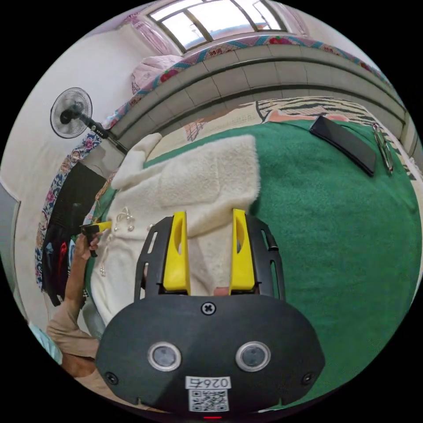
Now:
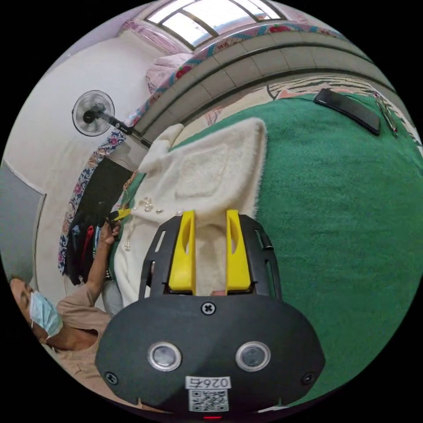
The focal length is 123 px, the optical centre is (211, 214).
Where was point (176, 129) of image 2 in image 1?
[153, 140]
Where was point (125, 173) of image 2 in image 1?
[98, 180]
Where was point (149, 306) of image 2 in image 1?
on the gripper
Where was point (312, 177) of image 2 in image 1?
[300, 229]
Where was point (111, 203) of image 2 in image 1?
[83, 214]
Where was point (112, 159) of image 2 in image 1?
[85, 164]
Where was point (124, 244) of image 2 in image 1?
[100, 269]
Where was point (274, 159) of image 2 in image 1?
[261, 202]
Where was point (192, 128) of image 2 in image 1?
[171, 141]
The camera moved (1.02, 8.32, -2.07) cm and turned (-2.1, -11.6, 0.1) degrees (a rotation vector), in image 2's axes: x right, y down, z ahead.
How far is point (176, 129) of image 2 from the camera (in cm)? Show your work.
Match in image 1: (153, 140)
Lens distortion: too large to triangulate
Depth by eye ≈ 66.3 cm
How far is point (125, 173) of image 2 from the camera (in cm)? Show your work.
Match in image 1: (98, 180)
Lens distortion: too large to triangulate
Depth by eye ≈ 127.6 cm
